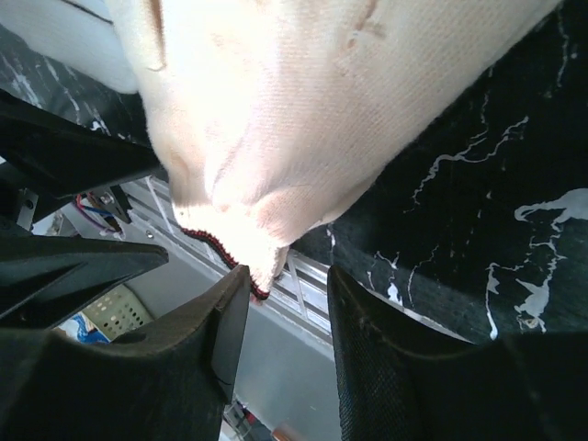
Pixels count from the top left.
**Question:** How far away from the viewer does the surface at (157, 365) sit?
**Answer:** 1.9 inches

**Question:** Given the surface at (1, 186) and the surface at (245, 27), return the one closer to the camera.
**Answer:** the surface at (245, 27)

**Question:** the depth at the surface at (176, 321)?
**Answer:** 3.3 inches

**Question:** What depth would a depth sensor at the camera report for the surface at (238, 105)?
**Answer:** 4.8 inches

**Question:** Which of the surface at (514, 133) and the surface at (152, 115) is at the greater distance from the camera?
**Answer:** the surface at (152, 115)

